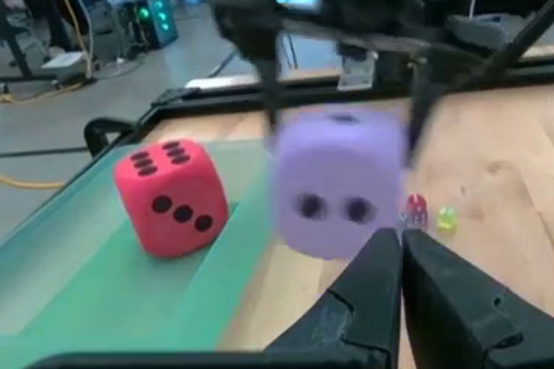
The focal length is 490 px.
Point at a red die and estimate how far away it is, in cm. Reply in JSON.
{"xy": [168, 182], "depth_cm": 40.5}
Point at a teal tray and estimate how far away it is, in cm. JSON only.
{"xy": [67, 292], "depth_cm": 41.6}
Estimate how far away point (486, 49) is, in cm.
30.1
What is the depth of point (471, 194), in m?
0.472
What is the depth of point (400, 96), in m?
0.702
